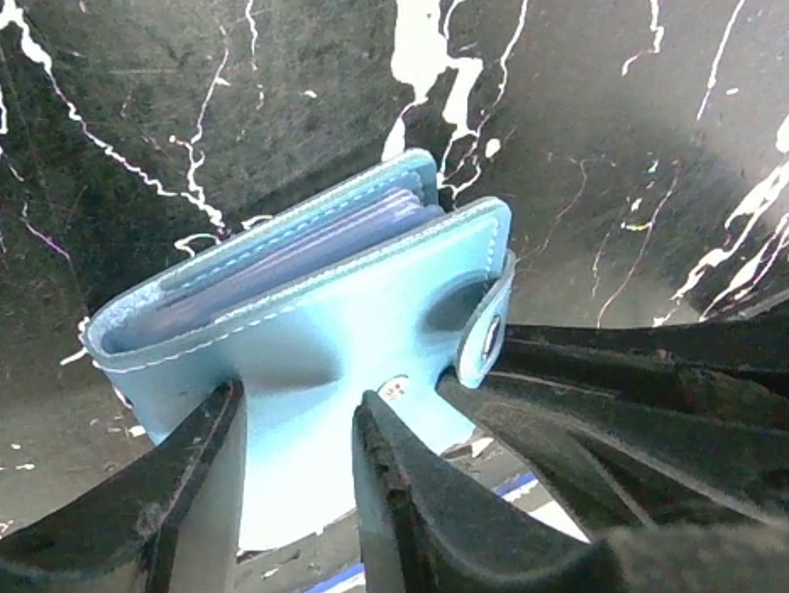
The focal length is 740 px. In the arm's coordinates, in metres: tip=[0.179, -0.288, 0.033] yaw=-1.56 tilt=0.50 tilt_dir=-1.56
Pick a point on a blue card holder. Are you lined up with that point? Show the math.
Blue card holder: pixel (346, 302)
Where the gripper would land: (293, 389)
Gap right in the picture ≈ 0.009 m
Gap up in the picture ≈ 0.024 m
Picture right, in the arm's axes = (cos(yaw), sin(yaw)) = (cos(-1.56), sin(-1.56)) = (0.011, -1.000)
Picture up, in the arm's axes = (-sin(yaw), cos(yaw)) = (1.000, 0.011)
Move = gap right × picture right + gap up × picture up = 0.009 × (0.011, -1.000) + 0.024 × (1.000, 0.011) = (0.024, -0.009) m
Goal = tip + move = (0.179, -0.288) + (0.024, -0.009) = (0.203, -0.297) m
Distance to move = √(0.024² + (-0.009)²) = 0.026 m
Lined up (within 0.02 m)? 0.026 ≥ 0.02, so no
